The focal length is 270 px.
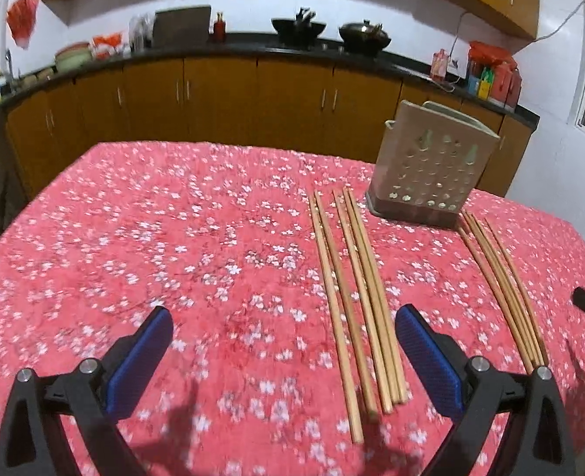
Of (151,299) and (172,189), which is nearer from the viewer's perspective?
(151,299)

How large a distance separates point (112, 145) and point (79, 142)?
1.391 meters

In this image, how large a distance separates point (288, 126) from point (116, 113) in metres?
1.030

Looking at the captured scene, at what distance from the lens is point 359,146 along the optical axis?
144.1 cm

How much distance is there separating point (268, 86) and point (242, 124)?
0.254 meters

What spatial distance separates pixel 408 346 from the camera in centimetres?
10.4

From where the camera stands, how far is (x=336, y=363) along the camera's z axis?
0.179m

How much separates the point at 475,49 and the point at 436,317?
89.81 inches

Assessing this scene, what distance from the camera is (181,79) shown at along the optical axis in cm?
113.9

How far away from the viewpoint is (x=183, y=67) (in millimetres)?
1094

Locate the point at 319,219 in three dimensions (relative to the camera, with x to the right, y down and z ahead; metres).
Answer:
(0.031, -0.021, 0.305)

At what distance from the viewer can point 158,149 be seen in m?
0.394

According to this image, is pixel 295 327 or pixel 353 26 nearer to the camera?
pixel 295 327

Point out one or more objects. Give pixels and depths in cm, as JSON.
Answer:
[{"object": "dark counter", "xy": [243, 49], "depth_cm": 106.9}, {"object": "beige perforated utensil holder", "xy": [431, 167], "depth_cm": 27.3}, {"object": "red floral tablecloth", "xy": [155, 255], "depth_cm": 23.0}]

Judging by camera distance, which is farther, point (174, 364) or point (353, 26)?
point (353, 26)

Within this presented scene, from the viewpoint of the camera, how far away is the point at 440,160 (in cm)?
26.6

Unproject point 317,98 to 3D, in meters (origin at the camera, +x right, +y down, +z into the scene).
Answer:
(0.134, -0.717, 1.254)

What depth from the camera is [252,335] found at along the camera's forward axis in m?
0.188
